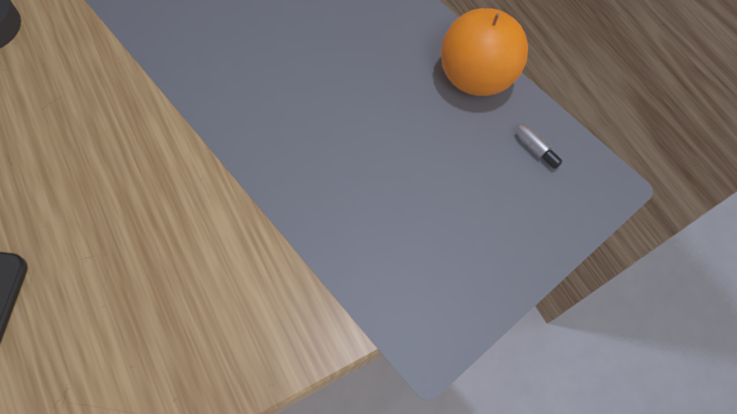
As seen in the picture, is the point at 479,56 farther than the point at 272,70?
No

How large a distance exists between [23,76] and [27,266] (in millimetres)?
164

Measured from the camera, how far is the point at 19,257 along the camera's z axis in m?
0.378

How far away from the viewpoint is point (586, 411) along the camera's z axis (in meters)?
1.154

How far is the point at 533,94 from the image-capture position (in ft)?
1.544

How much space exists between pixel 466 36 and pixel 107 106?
0.281 meters

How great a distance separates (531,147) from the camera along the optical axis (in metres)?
0.439

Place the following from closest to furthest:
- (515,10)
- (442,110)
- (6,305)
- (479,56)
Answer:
(6,305)
(479,56)
(442,110)
(515,10)

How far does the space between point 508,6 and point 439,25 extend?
44.4cm

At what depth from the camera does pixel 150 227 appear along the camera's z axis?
1.315 ft

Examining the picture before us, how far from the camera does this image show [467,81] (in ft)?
1.418

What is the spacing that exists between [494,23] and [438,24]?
0.299 feet

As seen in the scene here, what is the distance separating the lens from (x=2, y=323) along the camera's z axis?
0.360m

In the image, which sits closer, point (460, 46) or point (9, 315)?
point (9, 315)

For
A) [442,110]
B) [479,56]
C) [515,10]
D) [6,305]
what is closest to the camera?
[6,305]

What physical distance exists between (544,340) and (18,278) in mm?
1063

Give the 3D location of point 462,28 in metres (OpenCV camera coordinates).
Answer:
(0.070, -0.134, 0.423)

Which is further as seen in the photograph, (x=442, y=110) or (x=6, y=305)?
(x=442, y=110)

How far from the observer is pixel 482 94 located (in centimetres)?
44.3

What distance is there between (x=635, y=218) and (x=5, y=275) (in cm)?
77.7

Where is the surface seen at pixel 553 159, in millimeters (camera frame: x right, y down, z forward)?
(141, -36, 432)

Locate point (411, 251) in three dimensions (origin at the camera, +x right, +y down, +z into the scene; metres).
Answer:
(0.031, 0.032, 0.404)

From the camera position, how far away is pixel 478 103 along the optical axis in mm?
463
